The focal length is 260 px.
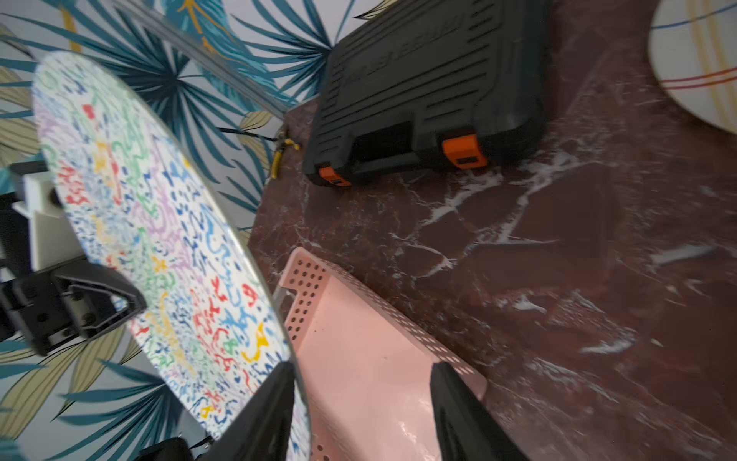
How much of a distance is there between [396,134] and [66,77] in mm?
309

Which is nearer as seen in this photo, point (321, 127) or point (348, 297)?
point (348, 297)

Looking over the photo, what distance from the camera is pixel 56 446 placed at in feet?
1.692

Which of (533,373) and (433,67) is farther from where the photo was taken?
(433,67)

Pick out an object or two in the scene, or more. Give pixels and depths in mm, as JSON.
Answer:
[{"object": "black tool case", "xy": [430, 87], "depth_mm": 316}, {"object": "plate", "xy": [151, 223], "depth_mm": 141}]

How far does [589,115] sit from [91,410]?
0.980 m

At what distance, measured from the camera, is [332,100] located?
466 millimetres

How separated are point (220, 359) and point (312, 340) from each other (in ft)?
0.956

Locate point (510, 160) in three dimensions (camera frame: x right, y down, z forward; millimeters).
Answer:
(170, -71, 296)

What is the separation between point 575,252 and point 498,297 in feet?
0.266

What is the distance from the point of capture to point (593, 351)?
0.714 feet

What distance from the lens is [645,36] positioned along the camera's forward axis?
0.255 meters

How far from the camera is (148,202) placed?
5.21 inches

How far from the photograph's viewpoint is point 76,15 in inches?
20.52

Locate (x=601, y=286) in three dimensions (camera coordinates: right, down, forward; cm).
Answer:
(21.0, 4.9, 22.6)

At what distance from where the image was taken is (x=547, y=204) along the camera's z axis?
270 millimetres

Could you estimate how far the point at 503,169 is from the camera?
31.0cm

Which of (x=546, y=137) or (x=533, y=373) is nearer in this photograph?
(x=533, y=373)
